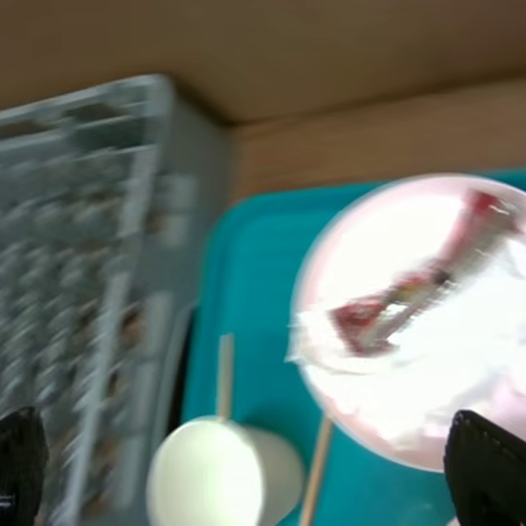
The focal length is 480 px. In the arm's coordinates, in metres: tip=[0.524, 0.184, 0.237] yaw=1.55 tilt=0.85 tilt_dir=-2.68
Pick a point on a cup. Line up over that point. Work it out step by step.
Cup: at (227, 469)
Going straight down, the gripper lands at: (421, 416)
Gap right in the picture ≈ -0.097 m
Gap up in the picture ≈ -0.029 m
Picture right, in the arm's axes = (cos(yaw), sin(yaw)) = (cos(1.55), sin(1.55)) = (0.021, 1.000)
Picture up, in the arm's axes = (-sin(yaw), cos(yaw)) = (-1.000, 0.021)
Move = gap right * picture right + gap up * picture up = -0.097 * (0.021, 1.000) + (-0.029) * (-1.000, 0.021) = (0.027, -0.098) m
New position = tip + move = (0.524, 0.184) + (0.027, -0.098) = (0.551, 0.086) m
Distance to move = sqrt(0.027^2 + (-0.098)^2) = 0.102 m
Lined up before moving (within 0.02 m)? 0.102 >= 0.02, so no
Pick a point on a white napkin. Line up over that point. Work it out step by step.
White napkin: at (516, 330)
Going straight down, the gripper lands at: (421, 416)
Gap right in the picture ≈ 0.059 m
Gap up in the picture ≈ 0.050 m
Picture right, in the arm's axes = (cos(yaw), sin(yaw)) = (cos(1.55), sin(1.55)) = (0.021, 1.000)
Picture up, in the arm's axes = (-sin(yaw), cos(yaw)) = (-1.000, 0.021)
Move = gap right * picture right + gap up * picture up = 0.059 * (0.021, 1.000) + 0.050 * (-1.000, 0.021) = (-0.049, 0.060) m
New position = tip + move = (0.524, 0.184) + (-0.049, 0.060) = (0.475, 0.244) m
Distance to move = sqrt((-0.049)^2 + 0.060^2) = 0.077 m
Lined up before moving (within 0.02 m)? 0.077 >= 0.02, so no
